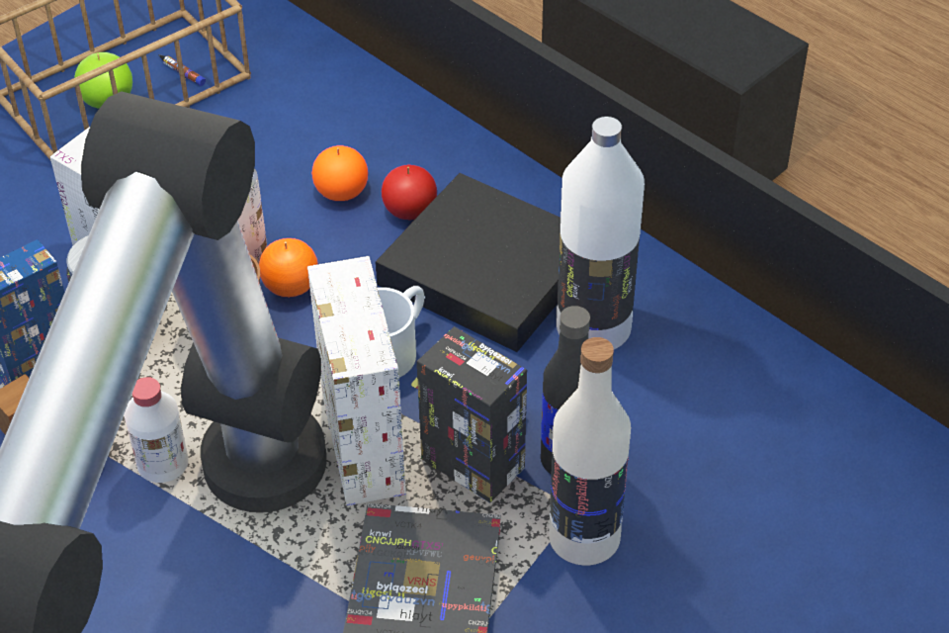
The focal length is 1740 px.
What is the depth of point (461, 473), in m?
1.88
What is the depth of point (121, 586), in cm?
181.0
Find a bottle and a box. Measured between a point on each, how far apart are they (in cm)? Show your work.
Bottle: at (601, 233), depth: about 187.3 cm
Box: at (479, 261), depth: about 206.0 cm
Offset across the image: about 13.2 cm
Depth offset = 206.0 - 187.3 = 18.7 cm
Distance = sqrt(offset across the image^2 + depth offset^2) = sqrt(13.2^2 + 18.7^2) = 22.9 cm
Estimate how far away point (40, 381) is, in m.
1.37
